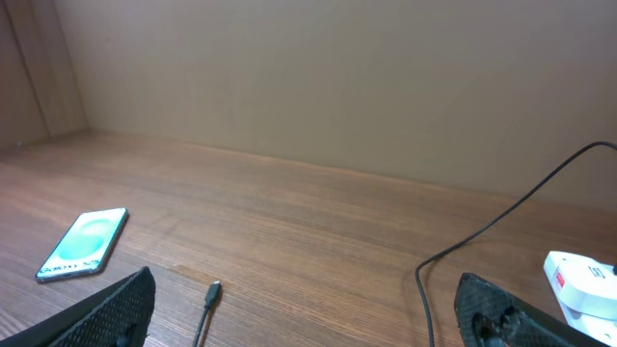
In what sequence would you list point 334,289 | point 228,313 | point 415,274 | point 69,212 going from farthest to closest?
point 69,212
point 415,274
point 334,289
point 228,313

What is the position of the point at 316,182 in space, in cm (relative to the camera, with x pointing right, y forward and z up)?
(2.2, 59.9, -1.8)

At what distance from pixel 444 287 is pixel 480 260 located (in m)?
0.078

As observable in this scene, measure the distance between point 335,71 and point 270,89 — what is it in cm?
14.8

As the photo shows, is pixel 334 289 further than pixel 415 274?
No

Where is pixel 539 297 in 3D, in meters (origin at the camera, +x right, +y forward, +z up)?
(0.254, 0.336, -0.135)

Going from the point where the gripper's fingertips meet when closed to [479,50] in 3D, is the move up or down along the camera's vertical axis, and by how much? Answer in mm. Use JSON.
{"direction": "up", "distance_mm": 228}

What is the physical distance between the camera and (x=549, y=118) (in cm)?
48.4

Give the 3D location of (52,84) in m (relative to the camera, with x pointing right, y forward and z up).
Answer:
(-0.695, 0.850, 0.244)

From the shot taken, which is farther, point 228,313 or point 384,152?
point 384,152

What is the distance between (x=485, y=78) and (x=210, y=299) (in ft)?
1.680

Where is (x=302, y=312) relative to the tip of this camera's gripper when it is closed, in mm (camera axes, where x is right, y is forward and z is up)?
(-3, 224, -108)

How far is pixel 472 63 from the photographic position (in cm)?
49.8

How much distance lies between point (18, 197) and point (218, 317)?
1.606 ft

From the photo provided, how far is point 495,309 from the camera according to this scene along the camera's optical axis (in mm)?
75

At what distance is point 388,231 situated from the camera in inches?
17.72

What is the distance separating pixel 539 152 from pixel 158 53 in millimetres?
816

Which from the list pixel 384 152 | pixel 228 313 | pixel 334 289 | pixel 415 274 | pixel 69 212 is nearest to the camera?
pixel 228 313

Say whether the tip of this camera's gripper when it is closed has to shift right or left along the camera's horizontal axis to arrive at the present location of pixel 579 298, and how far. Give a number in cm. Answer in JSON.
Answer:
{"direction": "right", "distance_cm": 25.1}

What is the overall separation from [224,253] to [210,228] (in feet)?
0.214

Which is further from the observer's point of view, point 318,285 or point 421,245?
point 421,245

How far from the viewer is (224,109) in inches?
28.82

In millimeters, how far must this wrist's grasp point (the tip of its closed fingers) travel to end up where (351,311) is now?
254

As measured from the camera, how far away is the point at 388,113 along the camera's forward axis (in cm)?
58.3

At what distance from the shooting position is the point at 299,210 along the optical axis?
50.5cm

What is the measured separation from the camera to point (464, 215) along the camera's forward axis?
48.9 centimetres

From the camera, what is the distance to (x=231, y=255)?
40.0 cm
